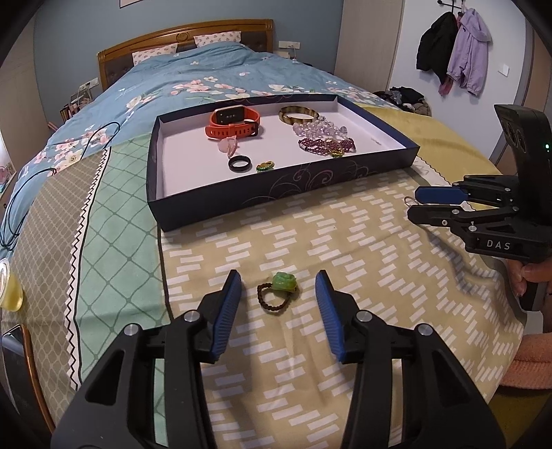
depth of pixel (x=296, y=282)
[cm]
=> 13.0 cm
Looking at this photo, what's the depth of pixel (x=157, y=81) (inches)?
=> 26.4 in
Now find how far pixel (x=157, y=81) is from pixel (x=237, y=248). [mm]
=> 973 mm
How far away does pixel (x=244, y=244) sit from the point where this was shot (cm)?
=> 14.6 cm
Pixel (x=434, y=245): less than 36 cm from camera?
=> yes
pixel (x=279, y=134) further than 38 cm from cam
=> no
